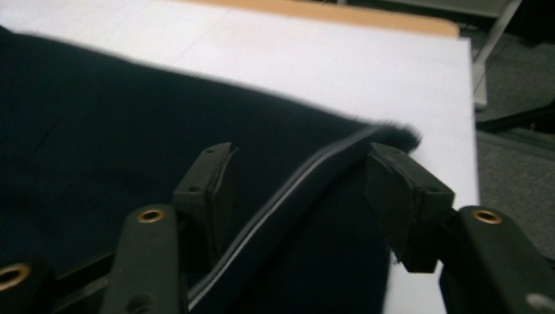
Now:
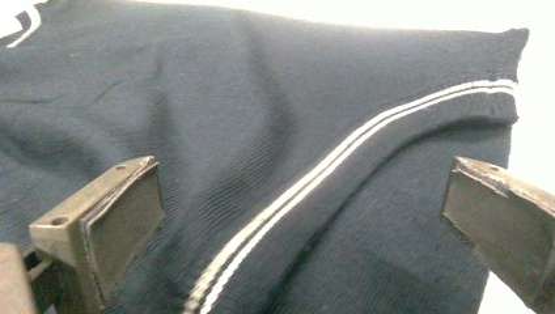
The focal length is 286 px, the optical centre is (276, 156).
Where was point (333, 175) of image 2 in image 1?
moved
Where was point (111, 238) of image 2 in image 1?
on the gripper
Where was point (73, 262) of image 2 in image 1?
on the gripper
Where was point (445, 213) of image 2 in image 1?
on the gripper
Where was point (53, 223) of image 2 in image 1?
on the gripper
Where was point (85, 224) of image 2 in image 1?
on the gripper
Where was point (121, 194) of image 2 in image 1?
on the gripper
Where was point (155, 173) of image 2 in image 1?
on the gripper
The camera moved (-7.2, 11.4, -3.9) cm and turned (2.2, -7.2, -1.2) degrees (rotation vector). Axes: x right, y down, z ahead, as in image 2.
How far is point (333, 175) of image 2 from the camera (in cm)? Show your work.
Match in image 1: it moved, so can't triangulate
Depth by eye: about 14.5 cm
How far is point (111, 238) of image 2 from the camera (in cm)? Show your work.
Match in image 1: it moves with the camera, so can't triangulate
Depth by eye: about 6.8 cm
